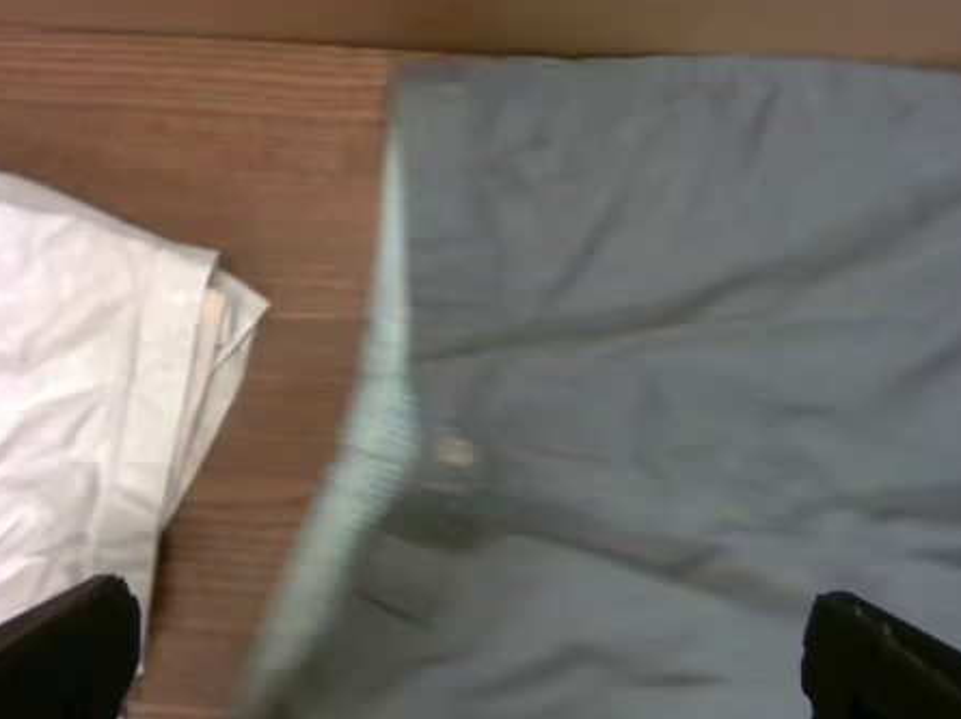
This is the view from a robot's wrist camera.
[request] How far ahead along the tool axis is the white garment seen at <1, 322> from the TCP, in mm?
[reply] 241
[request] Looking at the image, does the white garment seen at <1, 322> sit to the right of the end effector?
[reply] no
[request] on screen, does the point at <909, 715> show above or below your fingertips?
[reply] below
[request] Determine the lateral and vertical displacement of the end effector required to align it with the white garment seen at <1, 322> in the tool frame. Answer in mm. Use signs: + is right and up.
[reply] -229, -56
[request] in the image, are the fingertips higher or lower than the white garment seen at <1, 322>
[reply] lower
